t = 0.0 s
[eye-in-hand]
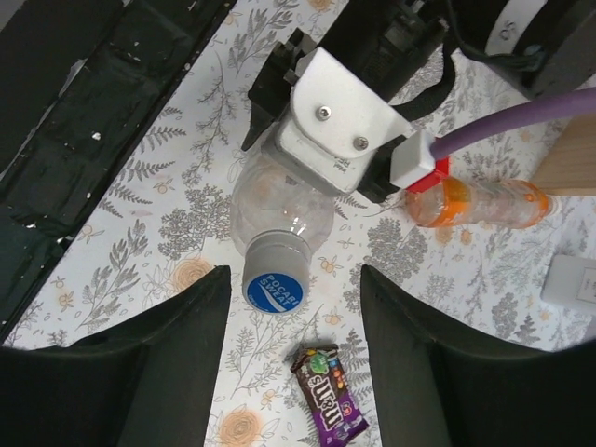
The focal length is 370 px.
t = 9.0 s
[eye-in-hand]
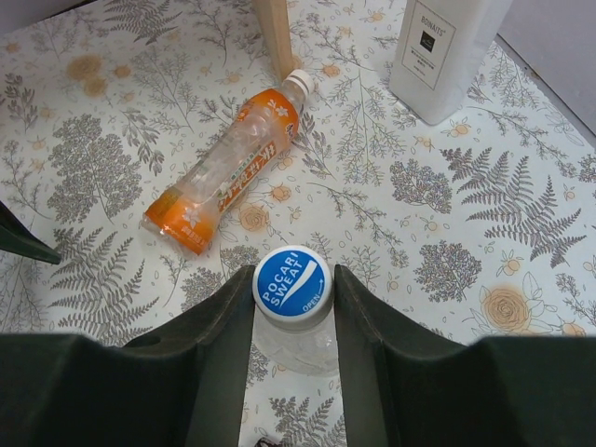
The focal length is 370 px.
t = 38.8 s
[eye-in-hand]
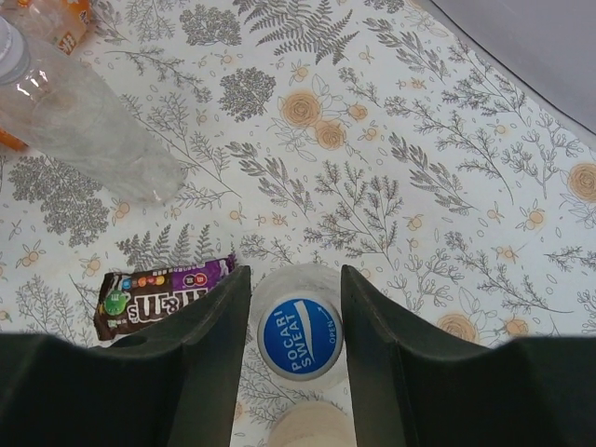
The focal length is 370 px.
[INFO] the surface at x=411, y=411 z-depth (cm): 6.1
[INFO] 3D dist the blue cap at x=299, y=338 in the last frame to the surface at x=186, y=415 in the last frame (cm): 6.1
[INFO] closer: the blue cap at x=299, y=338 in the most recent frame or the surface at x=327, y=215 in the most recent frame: blue cap at x=299, y=338 in the most recent frame
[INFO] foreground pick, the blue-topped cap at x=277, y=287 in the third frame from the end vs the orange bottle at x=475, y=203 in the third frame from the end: blue-topped cap
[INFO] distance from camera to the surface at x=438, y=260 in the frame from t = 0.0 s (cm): 46.6
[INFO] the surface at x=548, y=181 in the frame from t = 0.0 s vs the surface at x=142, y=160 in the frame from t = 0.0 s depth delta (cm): 15.8
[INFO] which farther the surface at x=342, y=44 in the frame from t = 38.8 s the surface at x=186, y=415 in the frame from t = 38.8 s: surface at x=342, y=44 in the frame from t = 38.8 s
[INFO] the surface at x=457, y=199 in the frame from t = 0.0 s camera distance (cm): 38.1
